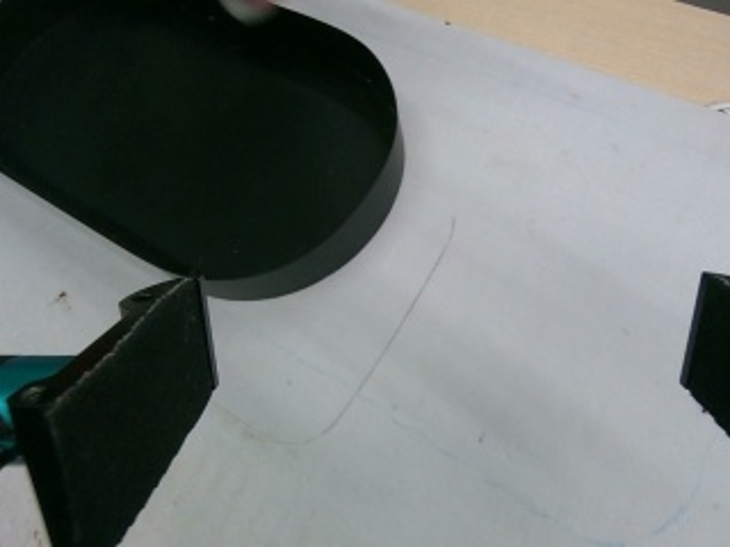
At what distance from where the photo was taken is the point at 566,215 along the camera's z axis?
0.736 feet

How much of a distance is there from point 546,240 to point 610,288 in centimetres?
3.5

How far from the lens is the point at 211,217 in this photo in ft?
0.87

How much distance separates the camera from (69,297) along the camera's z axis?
0.27m

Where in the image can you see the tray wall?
[368,192]

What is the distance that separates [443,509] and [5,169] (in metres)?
0.31

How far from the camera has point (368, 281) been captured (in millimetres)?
233

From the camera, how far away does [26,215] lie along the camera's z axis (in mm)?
297

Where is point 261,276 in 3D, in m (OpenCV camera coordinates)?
(-0.044, 0.002, 0.217)

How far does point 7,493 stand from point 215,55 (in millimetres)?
256

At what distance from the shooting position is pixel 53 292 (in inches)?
10.68

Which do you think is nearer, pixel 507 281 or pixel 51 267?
pixel 507 281

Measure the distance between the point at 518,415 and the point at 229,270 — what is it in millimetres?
152

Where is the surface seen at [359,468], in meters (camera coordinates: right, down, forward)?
(-0.002, 0.080, 0.202)

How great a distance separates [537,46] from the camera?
267 mm

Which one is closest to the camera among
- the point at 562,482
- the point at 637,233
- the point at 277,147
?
the point at 562,482

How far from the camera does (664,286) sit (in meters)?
0.20

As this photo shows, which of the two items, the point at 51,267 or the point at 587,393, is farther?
the point at 51,267
